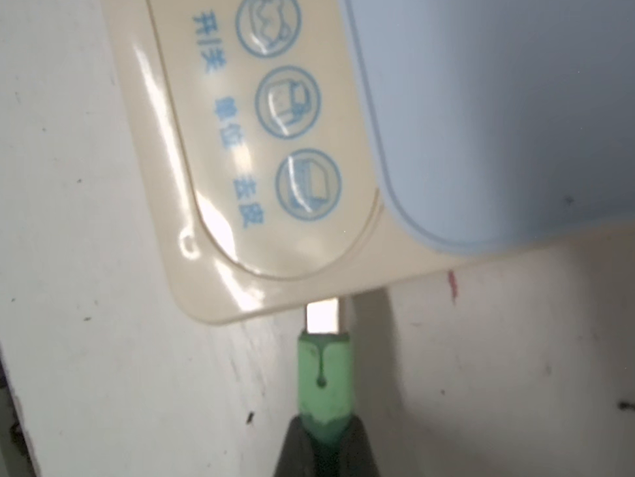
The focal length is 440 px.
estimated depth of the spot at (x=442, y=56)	7.4 centimeters.
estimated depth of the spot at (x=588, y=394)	9.8 centimeters.
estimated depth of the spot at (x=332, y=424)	8.9 centimeters.
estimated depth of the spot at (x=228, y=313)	9.1 centimeters.
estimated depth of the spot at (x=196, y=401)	11.2 centimeters.
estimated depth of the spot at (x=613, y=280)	9.4 centimeters.
